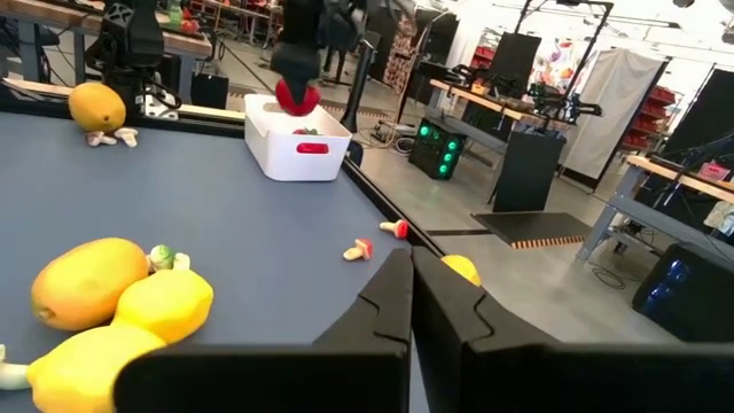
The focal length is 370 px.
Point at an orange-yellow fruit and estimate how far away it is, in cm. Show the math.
Position in the image: (83, 281)
Edge pixels: (62, 255), (115, 308)
Apparent size = sqrt((115 - 62)**2 + (308 - 255)**2) = 75 px
Physical size ~ 5.0 cm
Depth = focal length * physical size / apparent size = 370 * 5.0 / 75 = 24.7 cm
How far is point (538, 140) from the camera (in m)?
3.41
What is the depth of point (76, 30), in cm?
146.1
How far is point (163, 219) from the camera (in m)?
0.41
